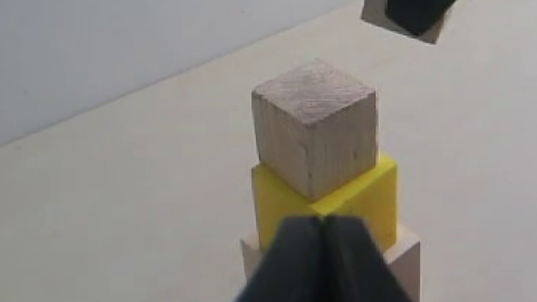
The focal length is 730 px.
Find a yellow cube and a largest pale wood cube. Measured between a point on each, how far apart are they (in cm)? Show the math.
Yellow cube: pixel (369, 199), depth ≈ 40.3 cm
Largest pale wood cube: pixel (312, 113), depth ≈ 37.1 cm
Offset across the image ≈ 5.8 cm
Depth offset = 40.3 - 37.1 = 3.2 cm
Straight-line distance = sqrt(offset across the image^2 + depth offset^2) = sqrt(5.8^2 + 3.2^2) = 6.6 cm
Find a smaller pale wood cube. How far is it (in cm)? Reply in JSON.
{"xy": [404, 258], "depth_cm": 44.1}
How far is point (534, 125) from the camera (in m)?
0.679
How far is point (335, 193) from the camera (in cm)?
39.3
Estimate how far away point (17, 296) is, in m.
0.532
